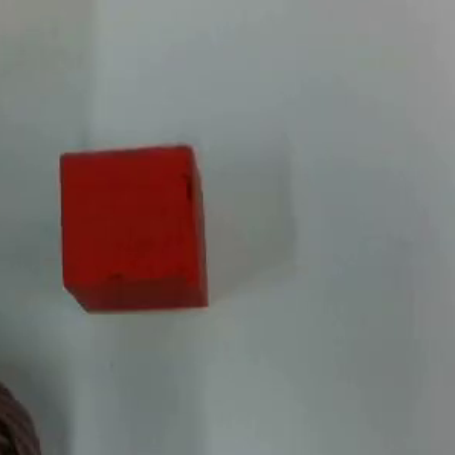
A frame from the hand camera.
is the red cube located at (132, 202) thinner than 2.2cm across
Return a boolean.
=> false
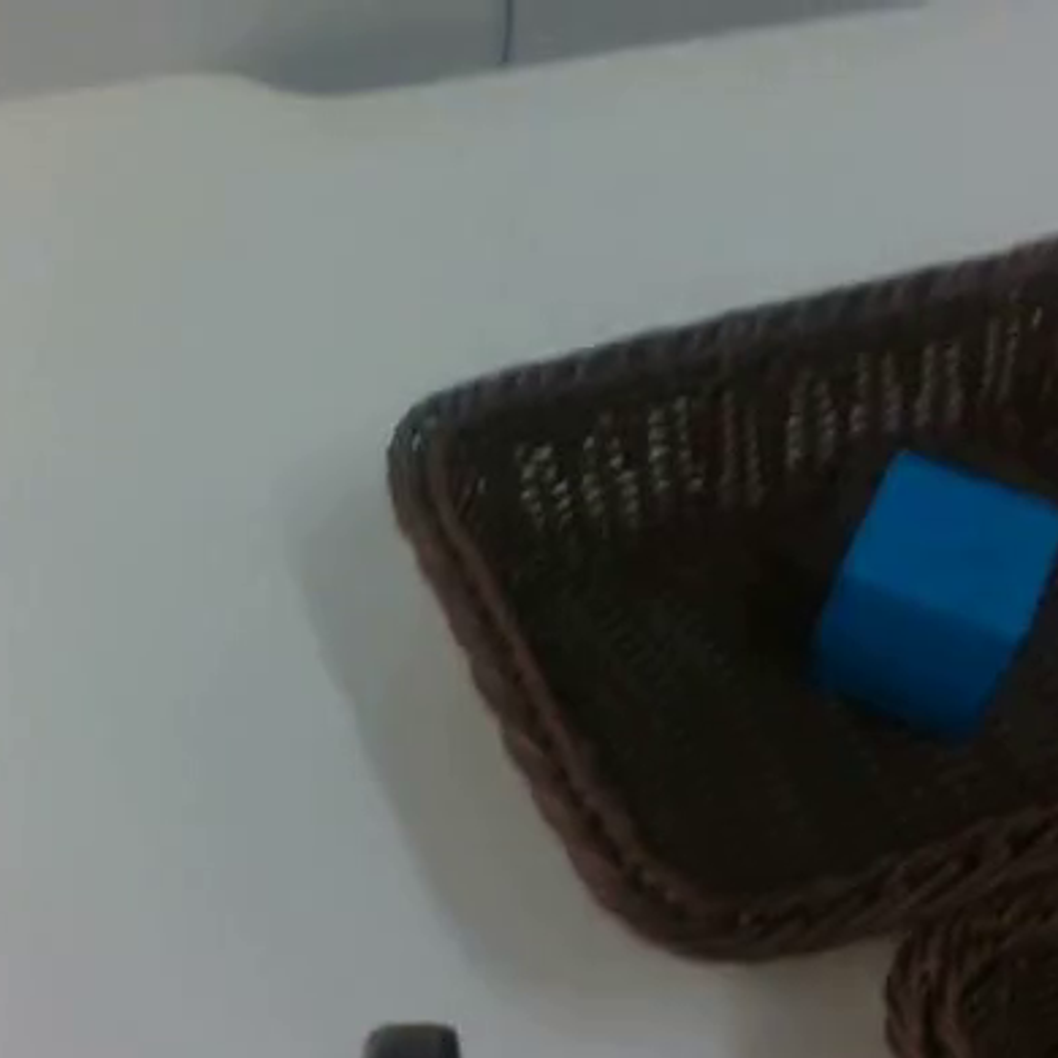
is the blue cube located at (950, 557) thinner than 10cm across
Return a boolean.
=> true
